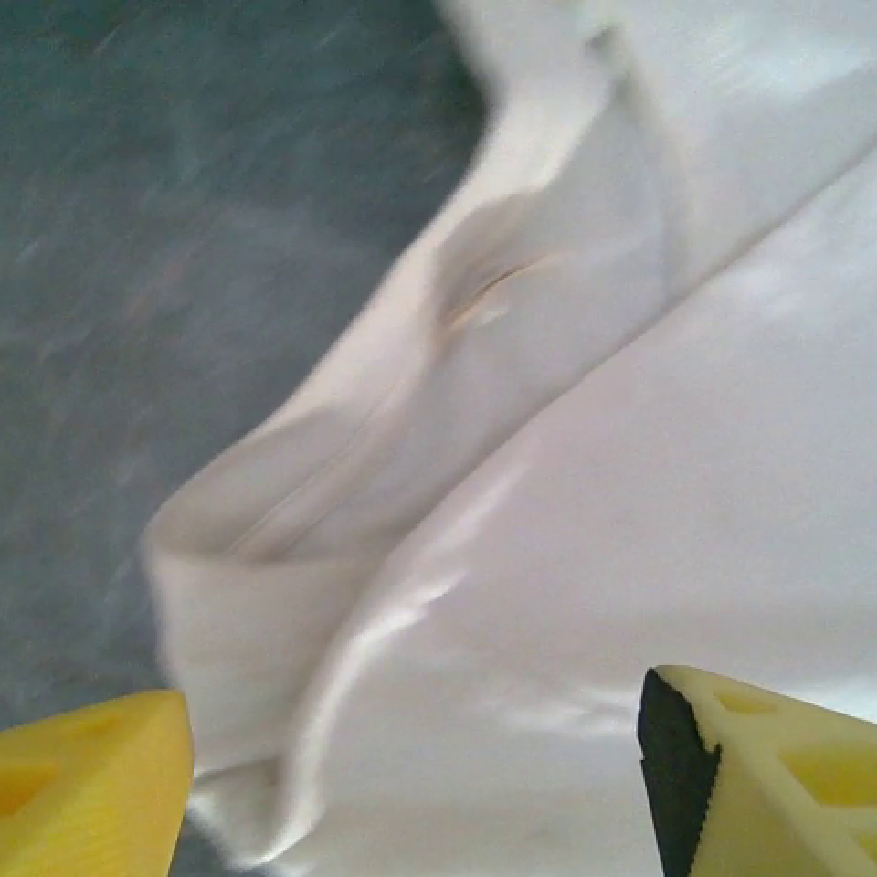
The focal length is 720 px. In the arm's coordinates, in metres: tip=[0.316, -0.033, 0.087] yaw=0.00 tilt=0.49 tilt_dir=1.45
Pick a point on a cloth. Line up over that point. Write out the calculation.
Cloth: at (379, 475)
Spot straight below the gripper: (396, 596)
Gap right in the picture: about -0.003 m
Gap up in the picture: about 0.029 m
Picture right, in the arm's axes = (cos(yaw), sin(yaw)) = (cos(0.00), sin(0.00)) = (1.000, 0.000)
Picture up, in the arm's axes = (-sin(yaw), cos(yaw)) = (0.000, 1.000)
Move = gap right * picture right + gap up * picture up = -0.003 * (1.000, 0.000) + 0.029 * (0.000, 1.000) = (-0.003, 0.029) m
Target = tip + move = (0.316, -0.033) + (-0.003, 0.029) = (0.313, -0.004) m
Length of the move = sqrt((-0.003)^2 + 0.029^2) = 0.029 m
Lined up to begin with (within 0.02 m)? 0.029 >= 0.02, so no
